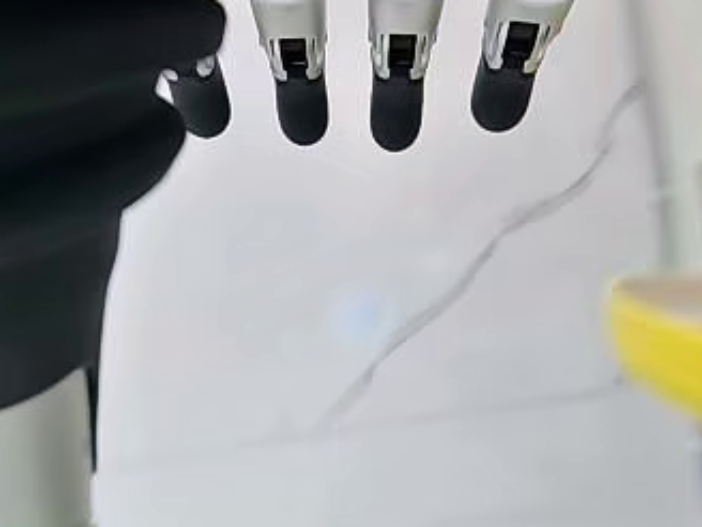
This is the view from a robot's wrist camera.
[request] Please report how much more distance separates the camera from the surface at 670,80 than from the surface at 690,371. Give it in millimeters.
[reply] ~283 millimeters
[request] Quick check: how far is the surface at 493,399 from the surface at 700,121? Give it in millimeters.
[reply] ~275 millimeters
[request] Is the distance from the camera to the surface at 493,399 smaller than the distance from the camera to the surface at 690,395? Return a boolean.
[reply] false
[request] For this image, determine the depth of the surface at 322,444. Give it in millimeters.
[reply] ~614 millimeters
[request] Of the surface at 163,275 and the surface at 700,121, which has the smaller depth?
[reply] the surface at 700,121
